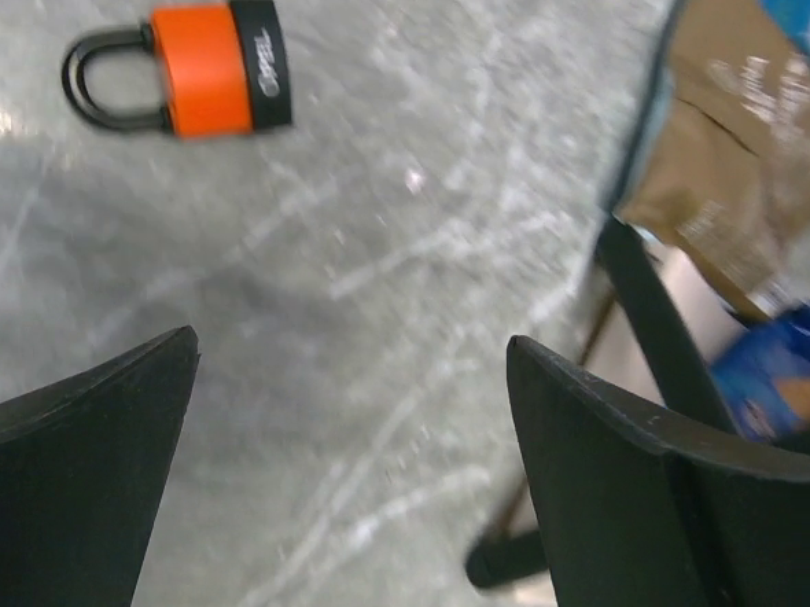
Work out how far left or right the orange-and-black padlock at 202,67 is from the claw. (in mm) 52 mm left
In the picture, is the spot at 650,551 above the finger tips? no
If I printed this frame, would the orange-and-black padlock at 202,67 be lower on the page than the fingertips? no
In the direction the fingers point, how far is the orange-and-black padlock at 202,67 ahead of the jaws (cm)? 8.6 cm
